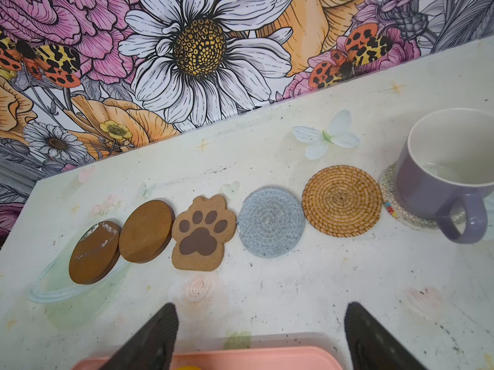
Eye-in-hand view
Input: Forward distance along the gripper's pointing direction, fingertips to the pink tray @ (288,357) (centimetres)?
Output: 7.0 cm
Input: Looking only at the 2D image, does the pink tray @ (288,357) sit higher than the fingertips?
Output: no
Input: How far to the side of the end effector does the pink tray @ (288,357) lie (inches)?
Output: right 1.3 in
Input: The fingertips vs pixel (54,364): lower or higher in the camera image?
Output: higher
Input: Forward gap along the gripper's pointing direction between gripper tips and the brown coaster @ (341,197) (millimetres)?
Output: 203 mm
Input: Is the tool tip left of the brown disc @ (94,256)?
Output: no
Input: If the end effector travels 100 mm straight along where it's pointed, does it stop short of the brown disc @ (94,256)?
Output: yes
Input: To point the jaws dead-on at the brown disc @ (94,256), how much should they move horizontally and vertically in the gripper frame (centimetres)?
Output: left 30.0 cm, down 17.6 cm
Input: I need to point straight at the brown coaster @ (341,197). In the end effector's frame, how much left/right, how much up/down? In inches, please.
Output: right 4.7 in, down 1.9 in
